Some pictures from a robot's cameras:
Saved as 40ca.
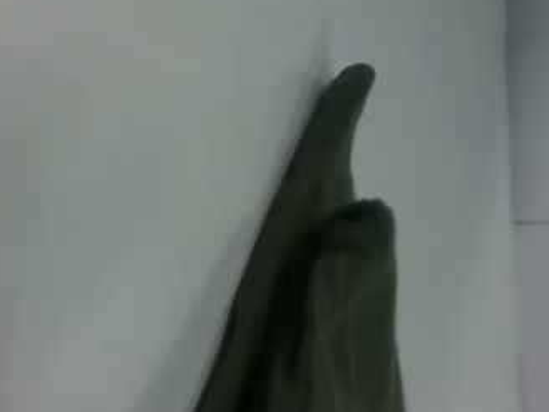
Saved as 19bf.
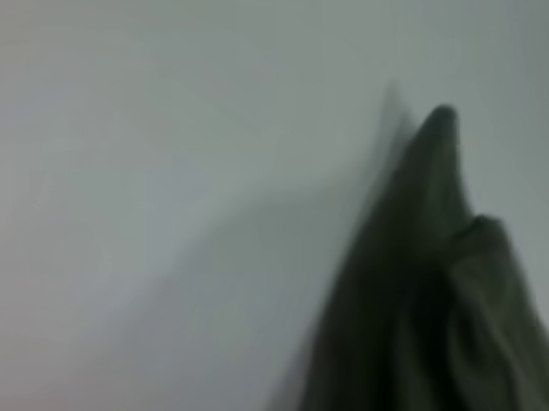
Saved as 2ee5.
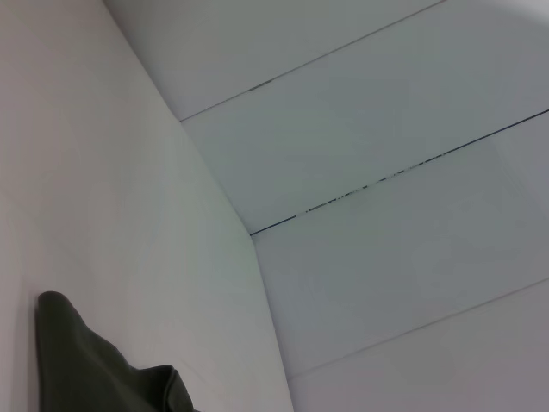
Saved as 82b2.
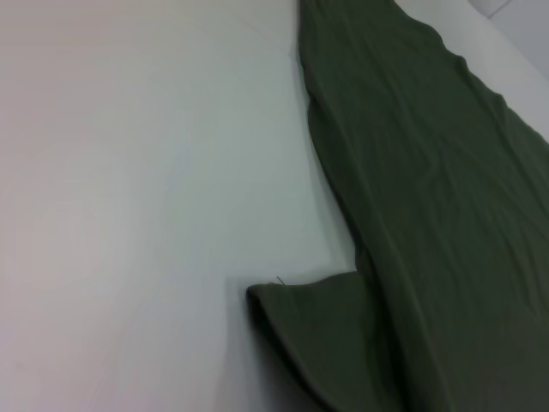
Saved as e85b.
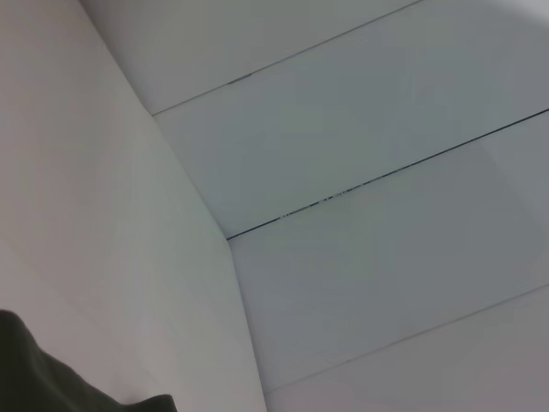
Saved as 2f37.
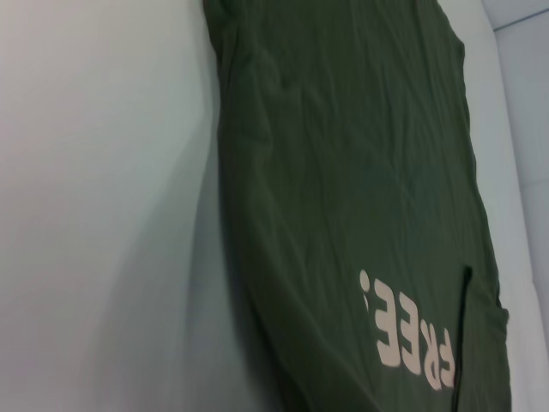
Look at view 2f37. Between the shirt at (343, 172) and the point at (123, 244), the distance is 18.7 cm.
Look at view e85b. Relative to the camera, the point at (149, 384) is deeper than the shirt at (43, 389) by 19.1 cm.
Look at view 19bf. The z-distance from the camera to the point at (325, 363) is 25.4 cm.
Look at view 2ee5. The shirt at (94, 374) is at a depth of 36.0 cm.
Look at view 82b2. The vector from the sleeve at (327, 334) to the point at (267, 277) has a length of 3.9 cm.
